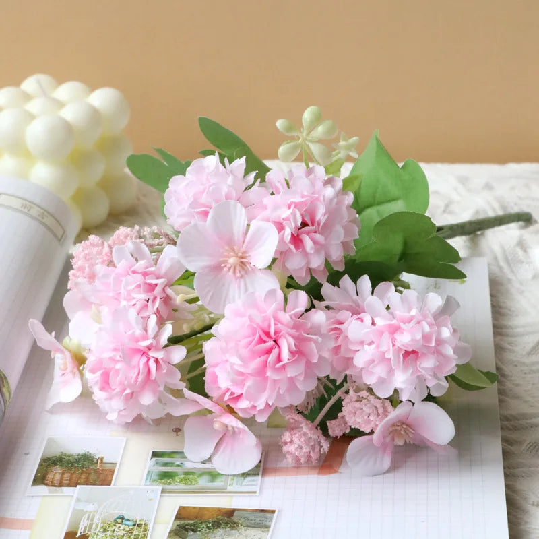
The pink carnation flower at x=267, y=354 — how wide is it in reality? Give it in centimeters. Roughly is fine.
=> Looks like 5 centimeters.
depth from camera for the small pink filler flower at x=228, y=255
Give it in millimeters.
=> Depth: 544 millimeters.
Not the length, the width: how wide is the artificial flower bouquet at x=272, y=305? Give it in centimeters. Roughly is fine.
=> 18 centimeters wide.
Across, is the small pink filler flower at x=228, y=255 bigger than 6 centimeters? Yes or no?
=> no
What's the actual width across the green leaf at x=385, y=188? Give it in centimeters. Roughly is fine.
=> I'd put it at 5 centimeters.
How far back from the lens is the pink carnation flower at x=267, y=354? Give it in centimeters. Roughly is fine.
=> Close to 54 centimeters.
